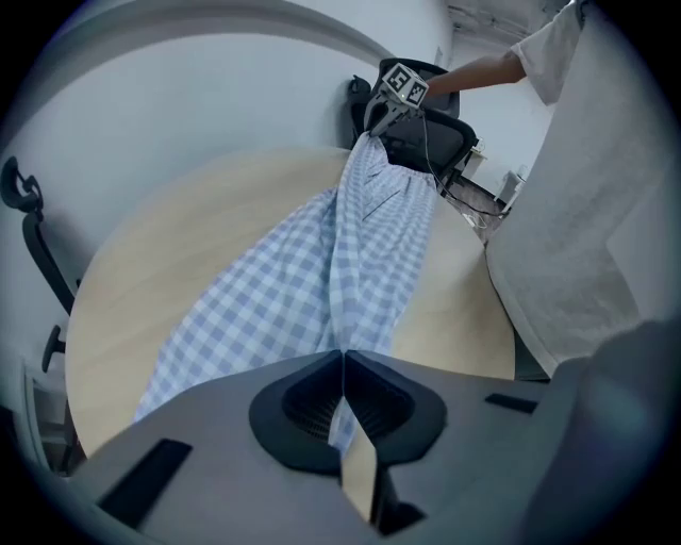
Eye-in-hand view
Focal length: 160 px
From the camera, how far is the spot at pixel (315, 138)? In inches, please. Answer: 41.6 inches
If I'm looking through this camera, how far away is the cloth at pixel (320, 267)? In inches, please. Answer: 7.1 inches
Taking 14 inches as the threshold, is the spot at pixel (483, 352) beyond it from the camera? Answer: no
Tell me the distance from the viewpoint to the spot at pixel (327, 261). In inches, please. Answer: 7.4 inches
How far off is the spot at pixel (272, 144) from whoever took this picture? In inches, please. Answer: 32.8 inches
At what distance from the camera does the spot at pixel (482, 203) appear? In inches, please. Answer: 85.1 inches
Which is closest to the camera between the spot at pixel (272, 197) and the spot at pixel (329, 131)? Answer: the spot at pixel (272, 197)
